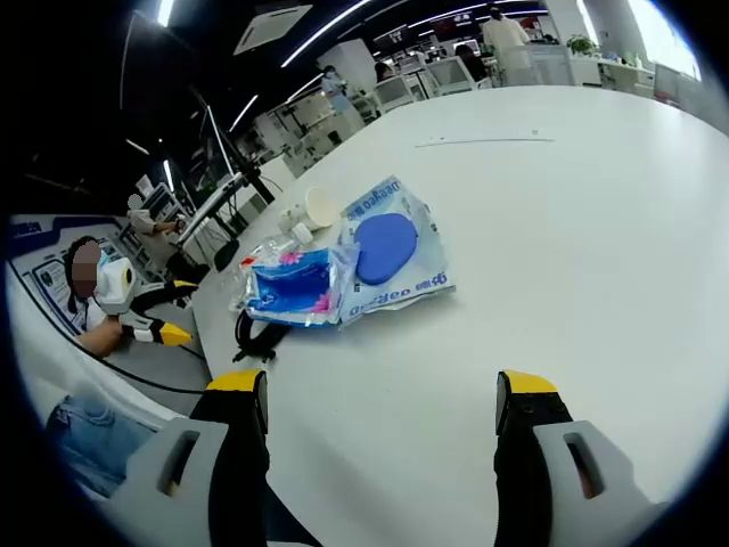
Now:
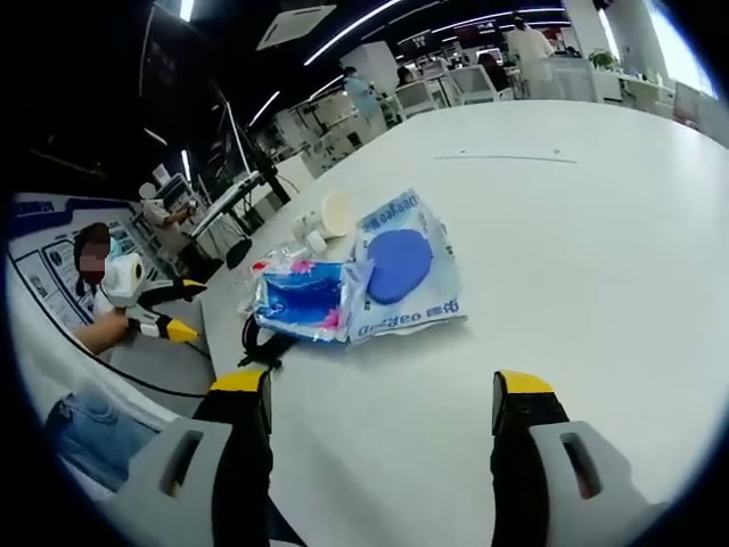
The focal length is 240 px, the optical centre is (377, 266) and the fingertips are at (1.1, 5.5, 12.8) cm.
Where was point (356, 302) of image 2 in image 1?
[346, 284]
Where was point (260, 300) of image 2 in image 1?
[250, 293]
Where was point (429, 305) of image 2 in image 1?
[418, 281]
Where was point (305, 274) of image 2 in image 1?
[294, 264]
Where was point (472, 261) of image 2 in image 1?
[456, 239]
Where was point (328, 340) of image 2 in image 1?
[320, 323]
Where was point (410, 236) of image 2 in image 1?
[394, 219]
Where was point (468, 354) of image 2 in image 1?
[460, 325]
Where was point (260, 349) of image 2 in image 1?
[253, 342]
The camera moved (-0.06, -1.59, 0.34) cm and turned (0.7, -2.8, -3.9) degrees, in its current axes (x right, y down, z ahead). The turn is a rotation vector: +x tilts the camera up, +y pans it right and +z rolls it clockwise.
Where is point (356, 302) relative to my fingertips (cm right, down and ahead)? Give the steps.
Same point in image 1: (346, 284)
Lens distortion: small
Corrected for the turn = (346, 284) rotated by (-0.7, 2.8, 3.9) degrees = (357, 285)
Disparity in y = 285 - 302 = -17 px
Pixels from centre = 285 - 266 = 19 px
Depth = (focal length * move down - pixels from centre * move ahead) / disparity = (240 * (-1.59) - 19 * 0.34) / (-17) = (-381.6 - 6.46) / (-17) = -388.06 / (-17) = 22.8 cm
Right of the camera = (x - centre x) * depth / focal length = (356 - 377) * 22.8 / 240 = -2.0 cm
Down from the camera = (y - centre y) * depth / focal length = (302 - 266) * 22.8 / 240 = 3.4 cm
From the fingertips = (right, down, depth) - fingertips = (-2.0, 3.4, 22.8) - (1.1, 5.5, 12.8) = (-3.1, -2.1, 10.0) cm
Between the fingers? no
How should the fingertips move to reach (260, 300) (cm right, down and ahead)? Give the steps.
Same point in image 1: (250, 293)
Lens distortion: too large to triangulate
Depth: about 26.9 cm
Right of the camera: about -14.4 cm
Down from the camera: about 4.2 cm
From the fingertips = (right, down, depth) - fingertips = (-14.4, 4.2, 26.9) - (1.1, 5.5, 12.8) = (-15.5, -1.3, 14.1) cm
Between the fingers? no
